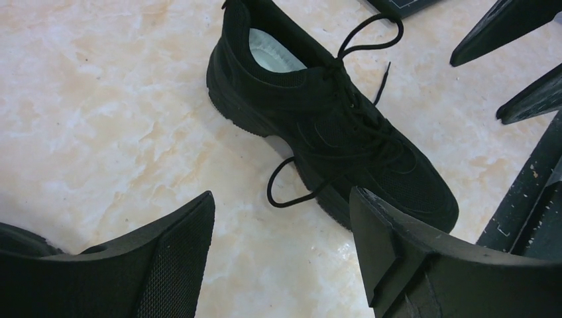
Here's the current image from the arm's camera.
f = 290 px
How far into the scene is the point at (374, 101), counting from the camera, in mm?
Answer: Roughly 354 mm.
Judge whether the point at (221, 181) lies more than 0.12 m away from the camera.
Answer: yes
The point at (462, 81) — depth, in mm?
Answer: I'd say 395 mm.
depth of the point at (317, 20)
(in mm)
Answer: I'd say 403 mm.
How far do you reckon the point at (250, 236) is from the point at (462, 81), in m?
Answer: My estimate is 0.357 m.
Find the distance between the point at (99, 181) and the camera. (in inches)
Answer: The depth is 10.2 in.
